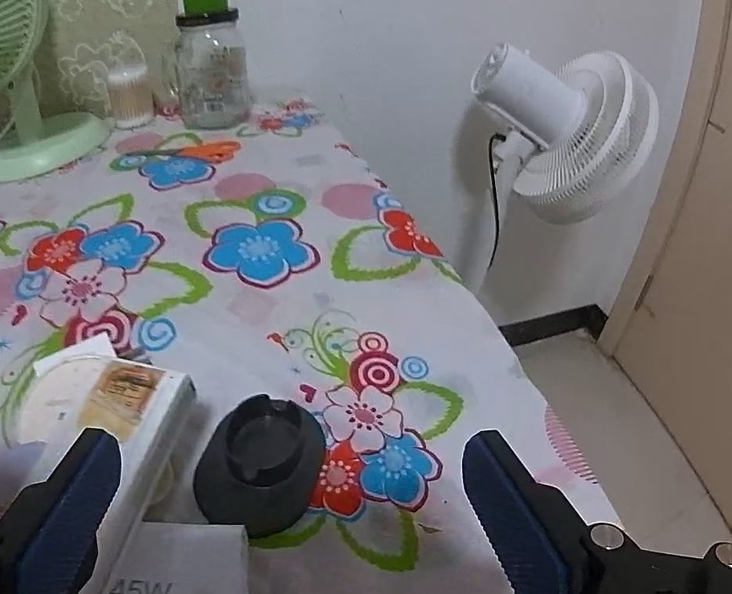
**Question:** Camera-to-white floor fan at (x=568, y=129) range in inches? Answer in a sentence.
**Answer:** Relative to the camera, the white floor fan at (x=568, y=129) sits at a depth of 24.4 inches.

**Question:** Tell me how far into the scene the black round holder at (x=260, y=465) sits, measured from the camera. Answer in inches. Answer in a sentence.
**Answer:** The black round holder at (x=260, y=465) is at a depth of 7.7 inches.

**Question:** Please tell me the depth of the spot at pixel (x=214, y=482) as seen from the camera. Answer in inches. Answer in a sentence.
**Answer:** The estimated depth of the spot at pixel (x=214, y=482) from the camera is 7.6 inches.

**Question:** What depth would a depth sensor at the camera report for the spot at pixel (x=628, y=302) in inches? Answer in a sentence.
**Answer:** In this image, the depth of the spot at pixel (x=628, y=302) is roughly 47.0 inches.

**Question:** The white floor fan at (x=568, y=129) and the black round holder at (x=260, y=465): distance in inches? Answer in a sentence.
**Answer:** A straight line from the white floor fan at (x=568, y=129) to the black round holder at (x=260, y=465) would be 24.5 inches long.

